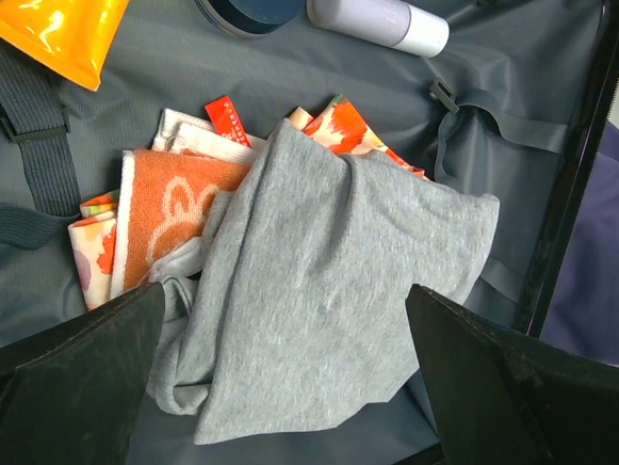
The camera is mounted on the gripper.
Q: The grey shirt located at (321, 293) — depth? Tell me briefly.
A: Somewhere near 24.7 cm.
Q: What distance separates the spot at pixel (229, 348) from the spot at pixel (197, 457)? Tell me briefly.
A: About 9.6 cm.
